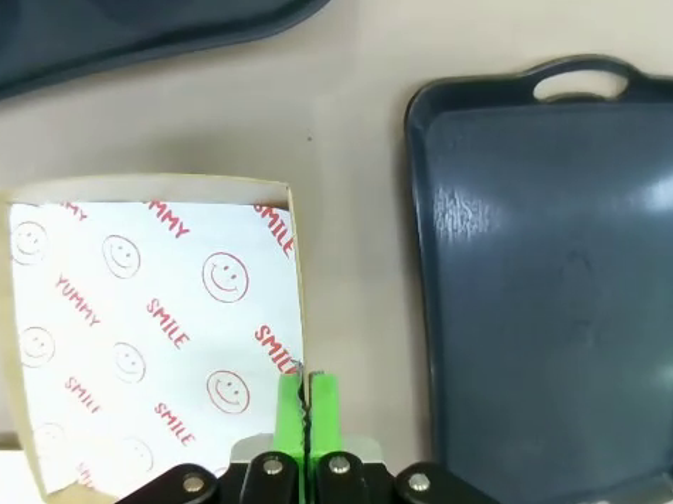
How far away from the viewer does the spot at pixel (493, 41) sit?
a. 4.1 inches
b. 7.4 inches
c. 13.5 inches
c. 13.5 inches
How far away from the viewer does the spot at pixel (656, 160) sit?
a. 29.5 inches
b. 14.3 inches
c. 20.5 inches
b. 14.3 inches
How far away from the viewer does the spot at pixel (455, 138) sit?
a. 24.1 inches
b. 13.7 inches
b. 13.7 inches
